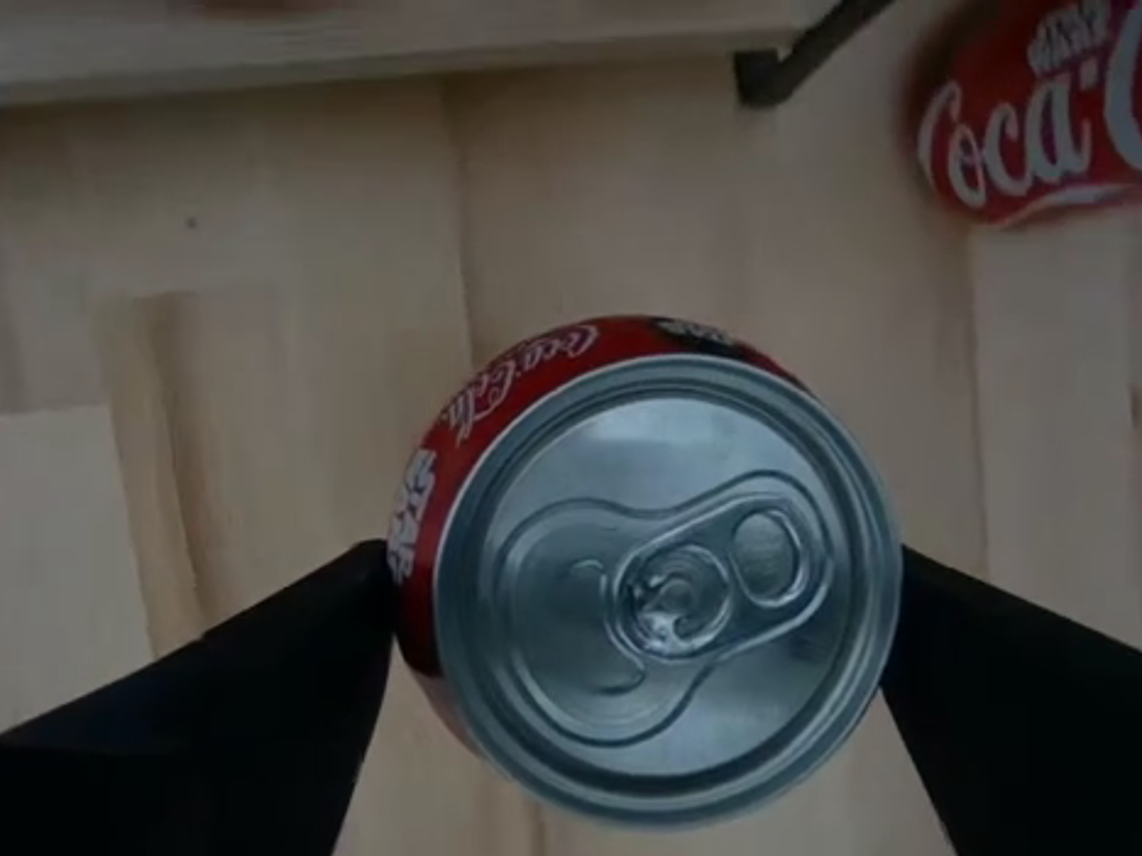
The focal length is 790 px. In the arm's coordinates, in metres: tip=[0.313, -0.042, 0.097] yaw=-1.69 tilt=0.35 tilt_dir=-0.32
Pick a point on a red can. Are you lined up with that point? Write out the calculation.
Red can: at (659, 575)
Going straight down, the gripper lands at: (637, 585)
Offset right in the picture ≈ 0.001 m
Offset up in the picture ≈ 0.004 m
Picture right, in the arm's axes = (cos(yaw), sin(yaw)) = (cos(-1.69), sin(-1.69)) = (-0.119, -0.993)
Picture up, in the arm's axes = (-sin(yaw), cos(yaw)) = (0.993, -0.119)
Move = offset right × picture right + offset up × picture up = 0.001 × (-0.119, -0.993) + 0.004 × (0.993, -0.119) = (0.004, -0.001) m
New position = tip + move = (0.313, -0.042) + (0.004, -0.001) = (0.317, -0.043) m
Length of the move = √(0.004² + (-0.001)²) = 0.004 m
Lined up (within 0.02 m)? 0.004 < 0.02, so yes
